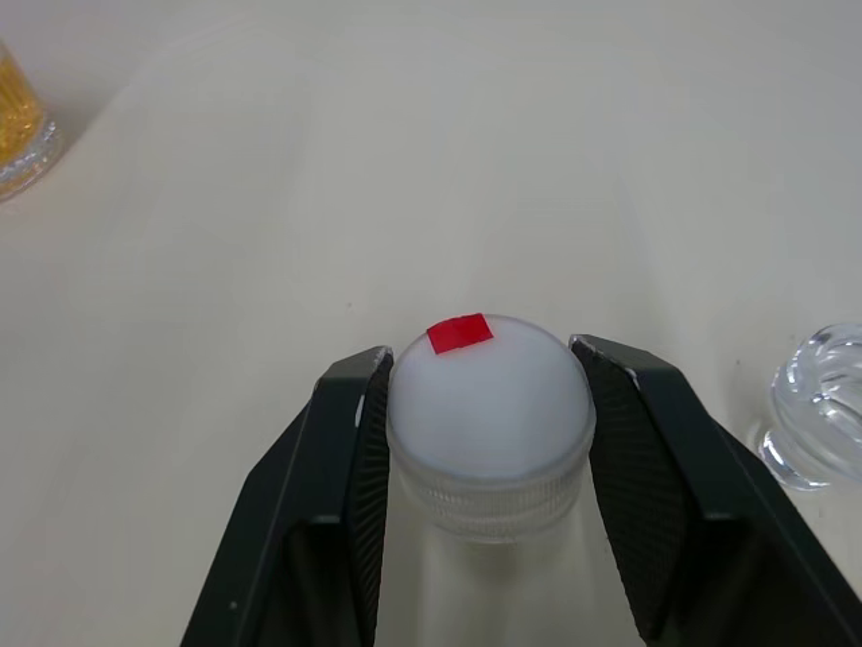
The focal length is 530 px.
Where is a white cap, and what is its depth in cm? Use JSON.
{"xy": [492, 396], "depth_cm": 8.2}
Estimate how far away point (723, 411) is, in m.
0.118
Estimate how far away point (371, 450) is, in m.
0.071
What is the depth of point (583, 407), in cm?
8.3
